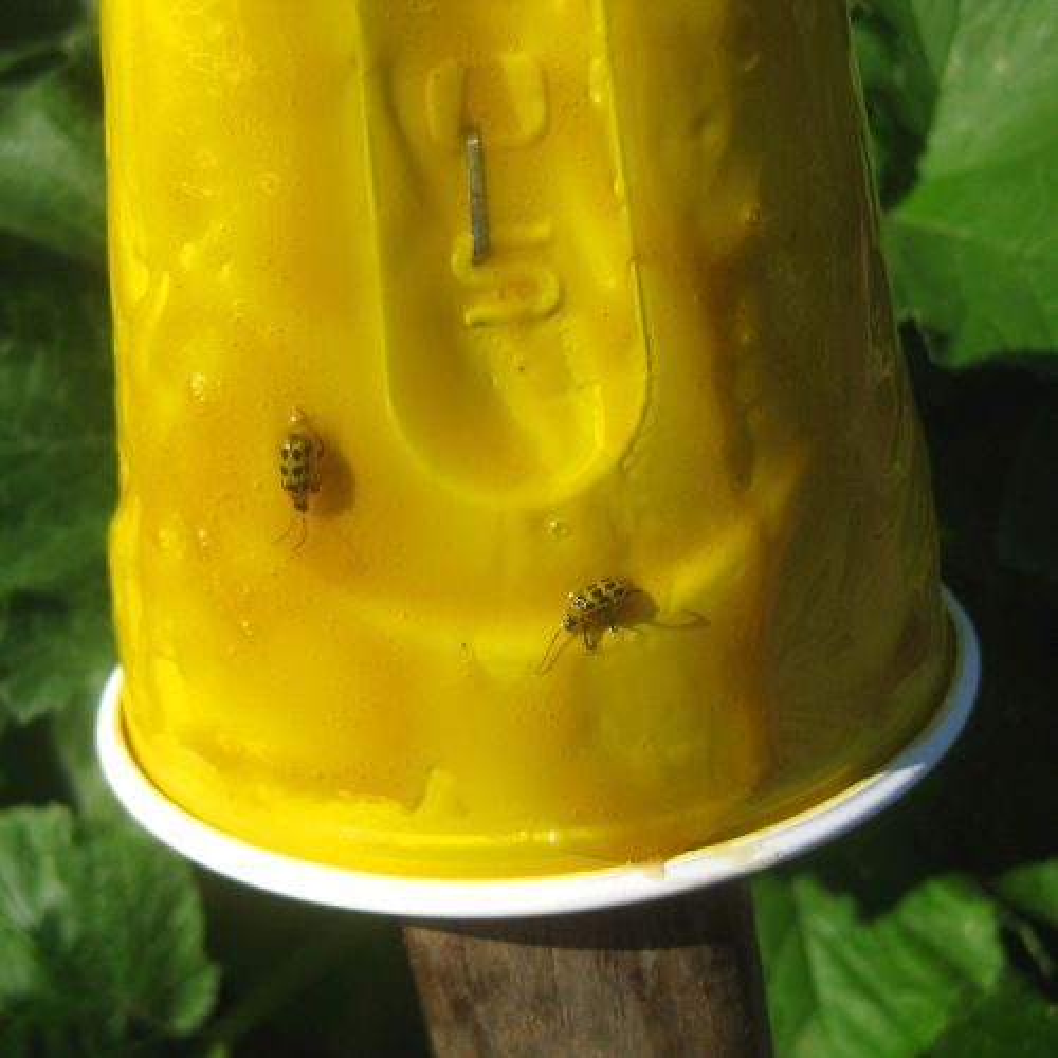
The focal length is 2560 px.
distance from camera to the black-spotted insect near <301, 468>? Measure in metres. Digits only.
0.238

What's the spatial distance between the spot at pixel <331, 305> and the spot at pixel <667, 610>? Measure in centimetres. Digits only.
4.3

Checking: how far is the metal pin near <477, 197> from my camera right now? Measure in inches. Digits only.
9.2

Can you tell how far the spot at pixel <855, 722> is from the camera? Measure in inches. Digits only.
10.2

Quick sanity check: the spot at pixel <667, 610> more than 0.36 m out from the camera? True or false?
false

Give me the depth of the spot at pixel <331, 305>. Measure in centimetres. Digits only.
23.7

